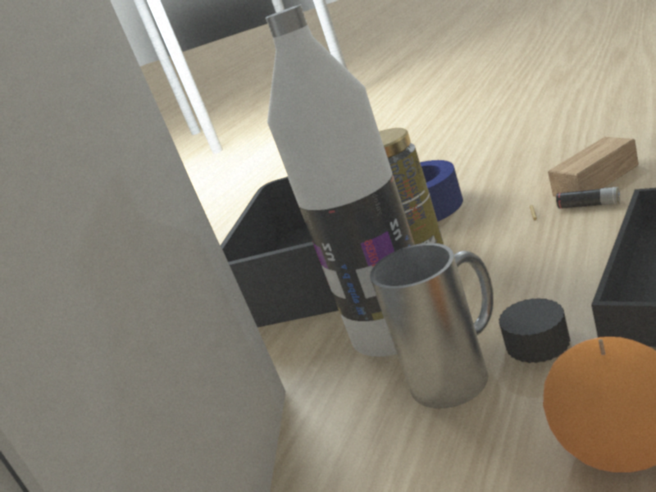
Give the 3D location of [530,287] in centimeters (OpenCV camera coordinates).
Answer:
(19.4, 4.0, 62.0)

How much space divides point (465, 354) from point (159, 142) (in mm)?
280

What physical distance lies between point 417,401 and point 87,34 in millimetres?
363

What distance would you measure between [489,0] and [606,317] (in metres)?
2.179

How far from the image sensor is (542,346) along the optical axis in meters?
0.513

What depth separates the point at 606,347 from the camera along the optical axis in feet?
1.292

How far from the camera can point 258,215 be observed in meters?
0.879

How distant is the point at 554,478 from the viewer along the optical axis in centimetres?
41.5

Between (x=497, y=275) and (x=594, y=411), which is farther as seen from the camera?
(x=497, y=275)

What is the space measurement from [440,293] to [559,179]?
1.173 ft

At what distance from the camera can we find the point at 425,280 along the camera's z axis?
46.3 centimetres

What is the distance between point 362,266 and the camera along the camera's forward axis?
22.01 inches

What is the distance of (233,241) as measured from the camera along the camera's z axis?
2.567 feet

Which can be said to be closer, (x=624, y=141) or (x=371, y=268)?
(x=371, y=268)

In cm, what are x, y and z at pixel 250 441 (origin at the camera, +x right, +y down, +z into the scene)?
(-5.8, 14.6, 48.2)

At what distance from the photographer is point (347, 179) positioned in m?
0.527

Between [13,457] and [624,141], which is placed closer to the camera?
[13,457]
